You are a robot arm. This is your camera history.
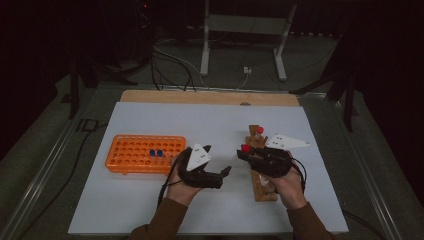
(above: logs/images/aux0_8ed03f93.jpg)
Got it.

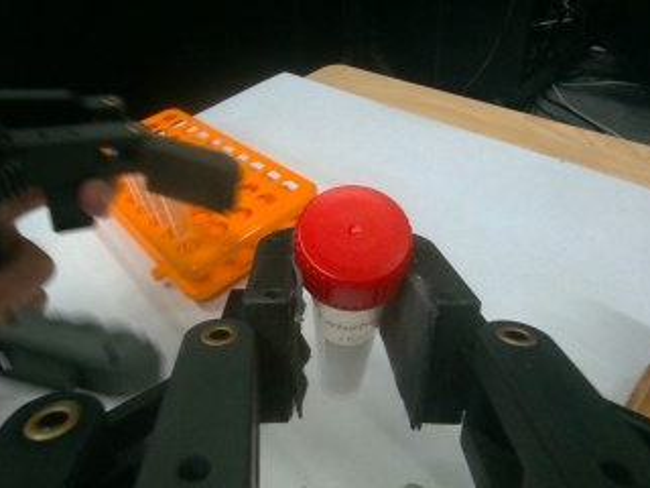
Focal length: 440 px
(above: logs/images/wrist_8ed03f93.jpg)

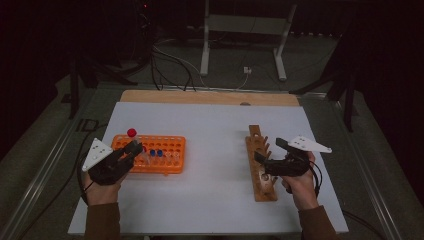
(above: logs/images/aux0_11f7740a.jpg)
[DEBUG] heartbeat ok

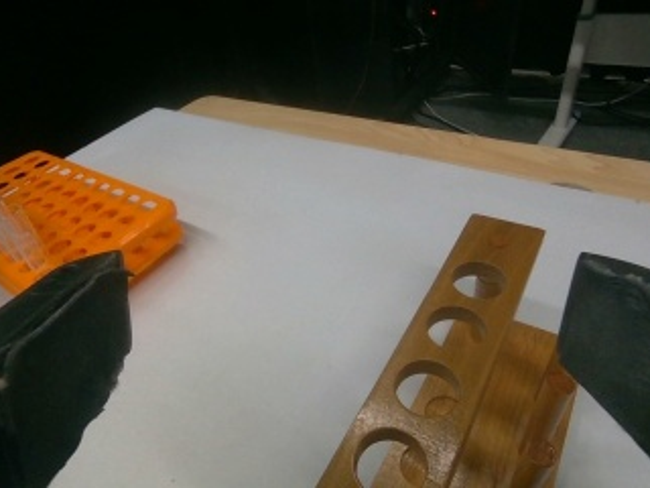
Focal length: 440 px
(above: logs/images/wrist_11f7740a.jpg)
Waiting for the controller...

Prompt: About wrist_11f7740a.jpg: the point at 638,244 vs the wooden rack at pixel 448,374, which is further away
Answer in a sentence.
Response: My answer is the point at 638,244.

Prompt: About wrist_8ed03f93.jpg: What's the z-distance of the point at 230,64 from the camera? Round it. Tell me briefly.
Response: About 124 centimetres from the camera.

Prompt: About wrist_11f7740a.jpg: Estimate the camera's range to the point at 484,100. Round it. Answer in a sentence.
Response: I'd estimate 192 centimetres.

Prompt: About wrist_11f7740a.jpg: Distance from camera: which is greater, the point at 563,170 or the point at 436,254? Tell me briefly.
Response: Looks like the point at 563,170.

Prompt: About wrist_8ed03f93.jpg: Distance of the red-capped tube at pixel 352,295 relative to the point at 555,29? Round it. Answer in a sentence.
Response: I get 192 centimetres.

